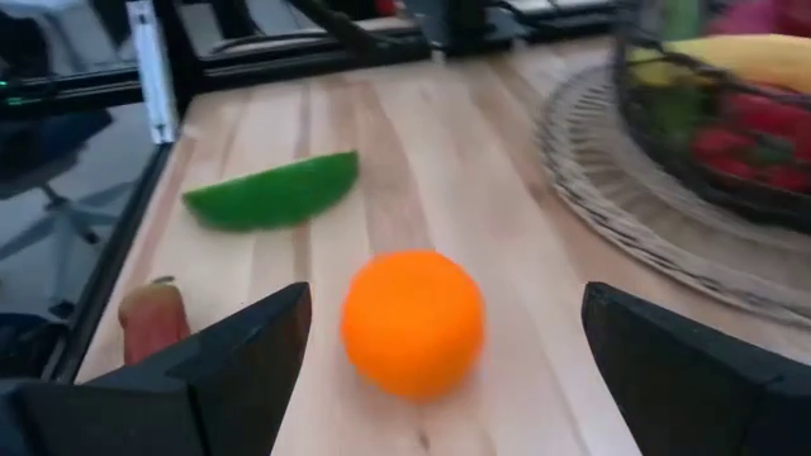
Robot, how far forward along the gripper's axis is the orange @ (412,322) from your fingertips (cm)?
6.8 centimeters

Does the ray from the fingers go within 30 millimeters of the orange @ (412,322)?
no

